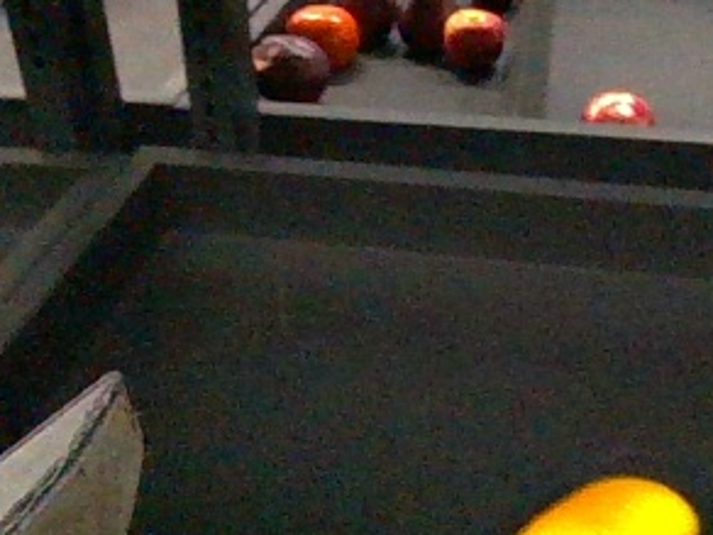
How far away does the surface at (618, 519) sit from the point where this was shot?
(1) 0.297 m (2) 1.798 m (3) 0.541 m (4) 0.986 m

3

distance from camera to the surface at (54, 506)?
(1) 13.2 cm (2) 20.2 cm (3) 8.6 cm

3

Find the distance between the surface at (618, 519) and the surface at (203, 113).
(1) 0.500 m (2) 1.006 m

1

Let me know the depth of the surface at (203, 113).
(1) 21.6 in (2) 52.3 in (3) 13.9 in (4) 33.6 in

4

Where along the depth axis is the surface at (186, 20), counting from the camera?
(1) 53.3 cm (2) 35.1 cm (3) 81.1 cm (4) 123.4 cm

3

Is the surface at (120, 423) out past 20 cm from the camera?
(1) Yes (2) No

2

